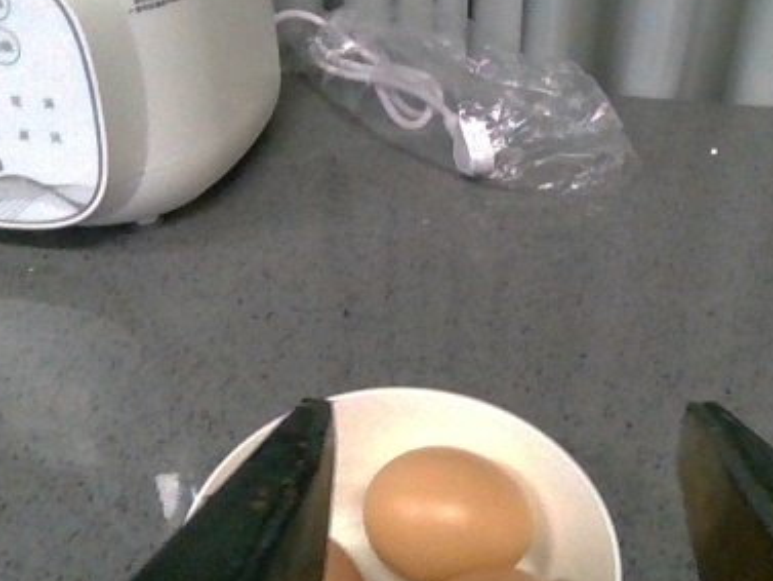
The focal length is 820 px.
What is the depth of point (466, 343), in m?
0.37
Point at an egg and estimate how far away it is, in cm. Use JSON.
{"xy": [448, 512], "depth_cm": 23.5}
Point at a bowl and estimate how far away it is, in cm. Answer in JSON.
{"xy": [382, 423], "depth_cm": 26.8}
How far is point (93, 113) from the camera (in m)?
0.36
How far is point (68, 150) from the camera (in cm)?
36.9
